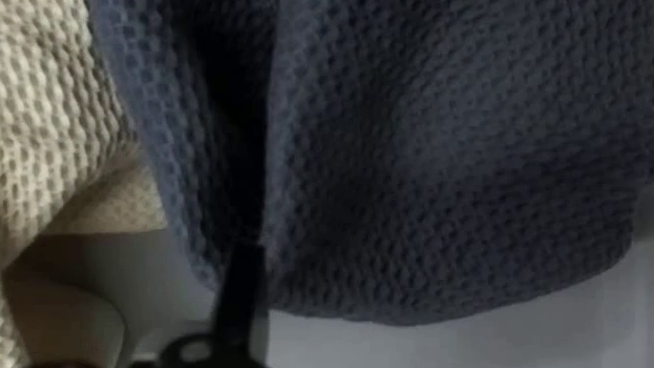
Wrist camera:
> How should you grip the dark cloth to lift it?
Pinch a fold or edge of the fabric firmly between your fingers and lift it slowly so it doesn't slip.
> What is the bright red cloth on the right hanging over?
The cloth there is dark blue-grey, not red.
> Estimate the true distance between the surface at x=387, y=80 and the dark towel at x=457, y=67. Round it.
roughly 2 centimetres
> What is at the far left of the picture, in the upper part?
A cream textured cloth
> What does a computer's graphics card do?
It processes and renders images so they can be shown on a display.
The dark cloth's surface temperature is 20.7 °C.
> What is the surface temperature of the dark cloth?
20.7 °C
